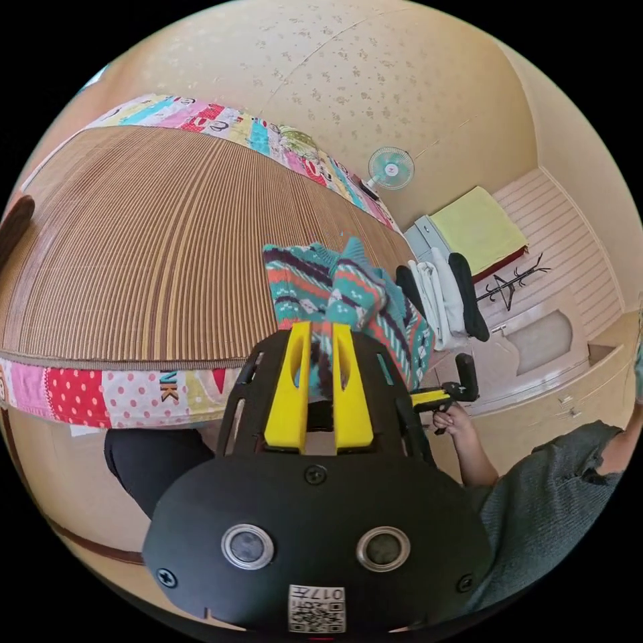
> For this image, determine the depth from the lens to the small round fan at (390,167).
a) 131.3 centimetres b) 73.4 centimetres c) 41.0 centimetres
a
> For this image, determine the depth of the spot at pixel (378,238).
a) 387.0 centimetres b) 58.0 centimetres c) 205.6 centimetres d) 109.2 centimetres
d
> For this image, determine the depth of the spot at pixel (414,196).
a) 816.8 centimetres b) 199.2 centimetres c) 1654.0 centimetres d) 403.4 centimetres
b
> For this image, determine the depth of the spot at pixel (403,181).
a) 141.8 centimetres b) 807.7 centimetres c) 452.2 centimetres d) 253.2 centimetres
a
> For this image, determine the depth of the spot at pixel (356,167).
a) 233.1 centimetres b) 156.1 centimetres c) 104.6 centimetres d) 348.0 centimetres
b
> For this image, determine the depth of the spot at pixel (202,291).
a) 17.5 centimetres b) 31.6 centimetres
b
